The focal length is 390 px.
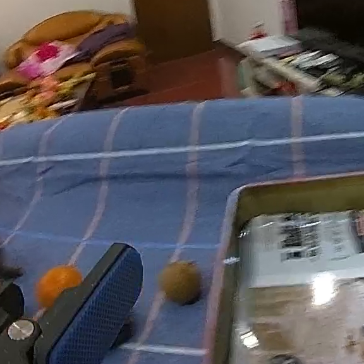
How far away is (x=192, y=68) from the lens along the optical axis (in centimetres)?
387.7

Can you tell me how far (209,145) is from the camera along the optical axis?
0.33 metres

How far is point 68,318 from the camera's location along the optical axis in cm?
8.4

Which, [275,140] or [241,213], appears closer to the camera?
[241,213]

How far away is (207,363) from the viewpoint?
0.492ft

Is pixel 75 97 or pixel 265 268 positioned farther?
pixel 75 97

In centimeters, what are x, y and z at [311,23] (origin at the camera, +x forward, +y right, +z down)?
(178.4, 63.3, -81.0)

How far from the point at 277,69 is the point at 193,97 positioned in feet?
4.48

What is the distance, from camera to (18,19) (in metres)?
3.77

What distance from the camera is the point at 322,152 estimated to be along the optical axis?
0.939ft

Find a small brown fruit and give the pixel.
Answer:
[179, 282]

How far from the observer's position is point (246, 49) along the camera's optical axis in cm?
215.4

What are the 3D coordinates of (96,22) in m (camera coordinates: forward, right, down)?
(3.649, -0.943, -1.541)

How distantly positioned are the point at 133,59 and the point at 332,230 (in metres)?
3.18

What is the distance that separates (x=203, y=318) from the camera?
22.9 centimetres

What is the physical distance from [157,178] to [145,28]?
13.545ft

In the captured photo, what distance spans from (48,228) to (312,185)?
244 mm

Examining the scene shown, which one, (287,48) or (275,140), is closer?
(275,140)
